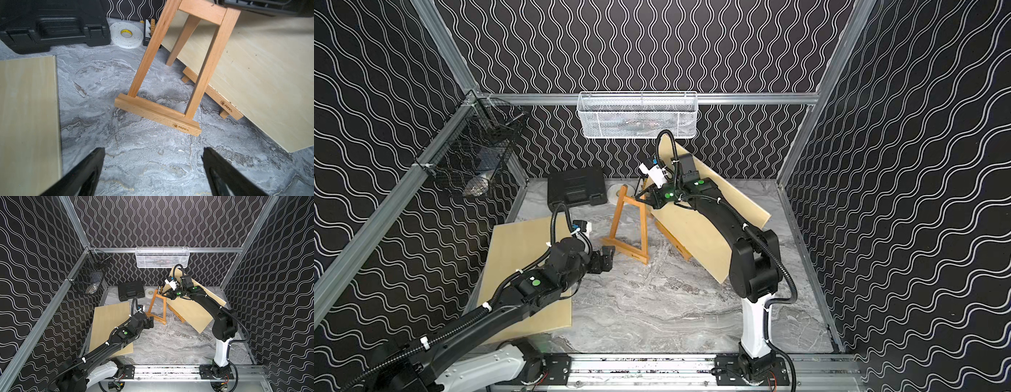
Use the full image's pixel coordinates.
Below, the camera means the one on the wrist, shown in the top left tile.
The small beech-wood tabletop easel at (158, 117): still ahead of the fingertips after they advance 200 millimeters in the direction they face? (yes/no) no
